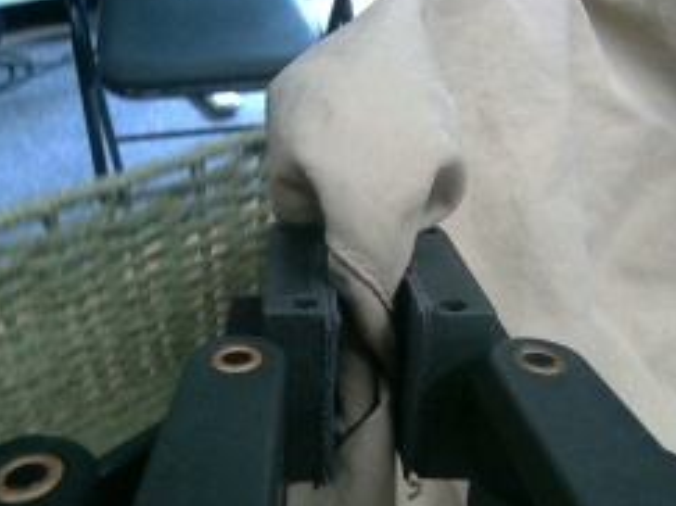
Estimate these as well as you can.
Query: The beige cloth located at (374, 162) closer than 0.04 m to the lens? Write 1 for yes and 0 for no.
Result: 0
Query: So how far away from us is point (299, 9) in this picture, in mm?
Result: 1064
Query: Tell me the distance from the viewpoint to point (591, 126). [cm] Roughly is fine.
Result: 19
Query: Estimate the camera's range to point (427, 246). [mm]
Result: 100
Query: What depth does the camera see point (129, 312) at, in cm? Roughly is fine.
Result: 24
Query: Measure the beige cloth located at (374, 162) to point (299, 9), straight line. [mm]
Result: 1061
